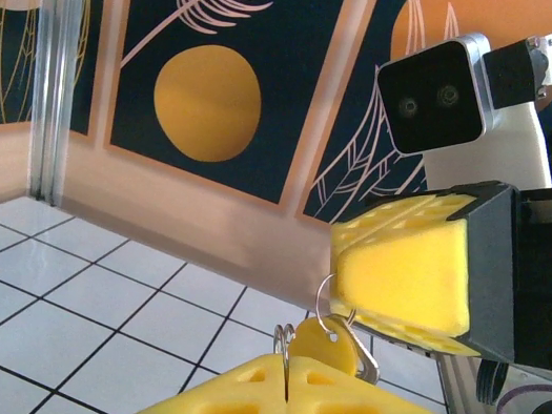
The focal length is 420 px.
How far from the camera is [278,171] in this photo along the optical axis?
664 mm

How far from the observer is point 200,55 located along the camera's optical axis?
639 millimetres

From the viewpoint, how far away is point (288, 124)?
640 millimetres

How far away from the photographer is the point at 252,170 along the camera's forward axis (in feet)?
2.21

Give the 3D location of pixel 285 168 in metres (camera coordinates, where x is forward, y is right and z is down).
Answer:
(0.661, 0.015, -0.060)

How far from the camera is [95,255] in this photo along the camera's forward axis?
58.5 cm

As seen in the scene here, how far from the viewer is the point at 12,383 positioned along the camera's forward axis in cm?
36.4

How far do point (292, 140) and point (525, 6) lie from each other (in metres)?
0.34

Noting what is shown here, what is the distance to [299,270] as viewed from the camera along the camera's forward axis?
0.70 metres

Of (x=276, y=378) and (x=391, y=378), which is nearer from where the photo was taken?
(x=276, y=378)

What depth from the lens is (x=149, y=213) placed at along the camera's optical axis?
2.409 feet

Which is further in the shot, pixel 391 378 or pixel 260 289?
pixel 260 289

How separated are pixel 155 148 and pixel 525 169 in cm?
61.3

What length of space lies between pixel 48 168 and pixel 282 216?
0.42 m

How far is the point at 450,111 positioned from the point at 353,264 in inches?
3.65

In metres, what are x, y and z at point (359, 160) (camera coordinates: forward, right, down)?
(0.633, 0.126, -0.070)

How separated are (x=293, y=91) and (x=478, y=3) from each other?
265mm

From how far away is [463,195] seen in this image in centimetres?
14.5

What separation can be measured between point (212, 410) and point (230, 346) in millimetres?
448

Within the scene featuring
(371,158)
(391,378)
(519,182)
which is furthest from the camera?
(371,158)

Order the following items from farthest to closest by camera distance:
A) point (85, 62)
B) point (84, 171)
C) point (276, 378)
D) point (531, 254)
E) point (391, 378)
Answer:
point (84, 171)
point (85, 62)
point (391, 378)
point (531, 254)
point (276, 378)

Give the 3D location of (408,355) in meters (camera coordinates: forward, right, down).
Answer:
(0.586, 0.191, 0.214)

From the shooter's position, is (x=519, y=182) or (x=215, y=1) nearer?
(x=519, y=182)
